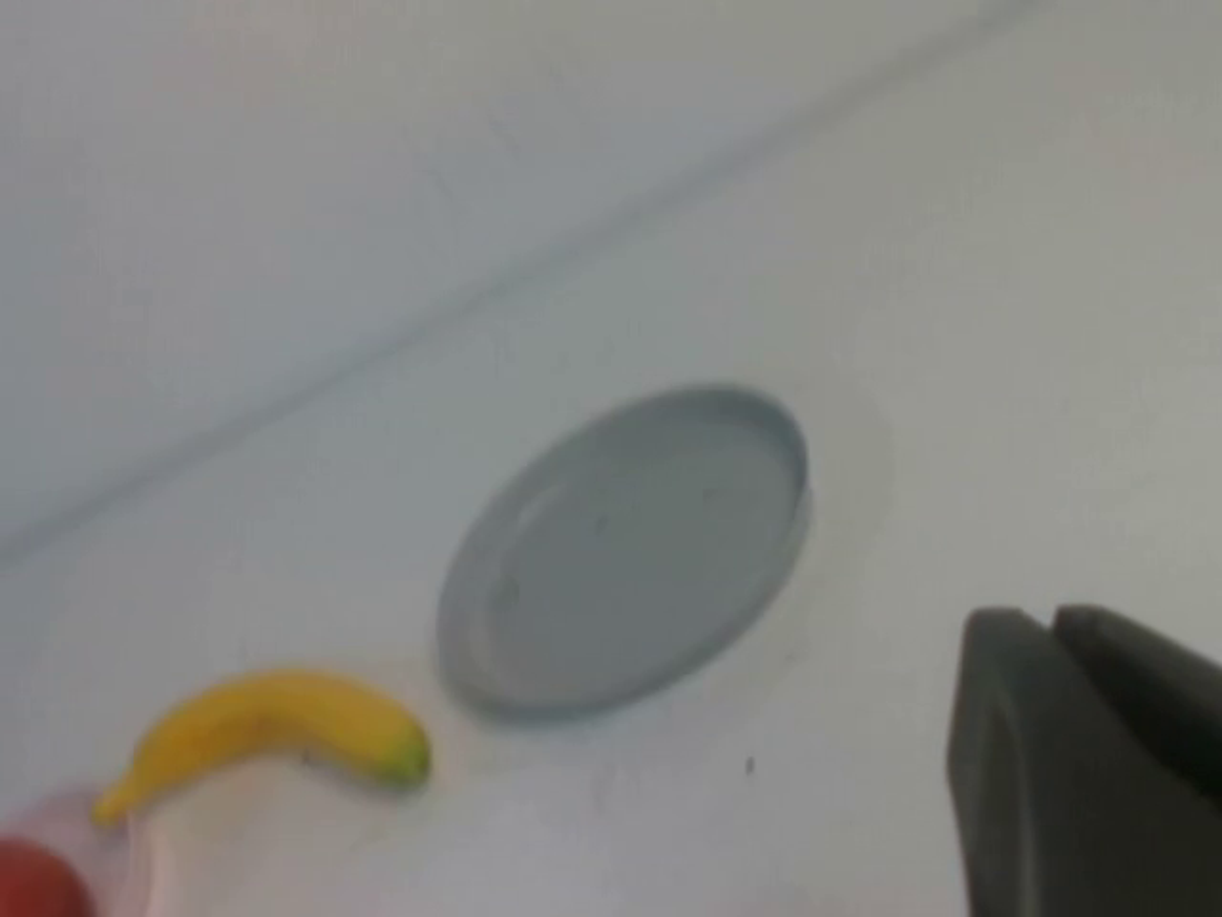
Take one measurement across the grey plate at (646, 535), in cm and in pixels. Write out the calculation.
True size ≈ 19.9 cm
Edge pixels: (447, 678), (801, 435)
Size in the image = sqrt((801 - 447)^2 + (678 - 435)^2) = 429 px
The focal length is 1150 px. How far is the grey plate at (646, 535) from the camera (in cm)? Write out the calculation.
Distance = focal length * true size / size in the image = 1150 * 19.9 / 429 = 53.3 cm
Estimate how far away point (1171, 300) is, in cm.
47.6
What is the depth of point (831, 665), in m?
0.429
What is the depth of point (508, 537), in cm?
60.3
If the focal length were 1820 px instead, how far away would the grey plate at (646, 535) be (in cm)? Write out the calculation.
Distance = focal length * true size / size in the image = 1820 * 19.9 / 429 = 84.4 cm
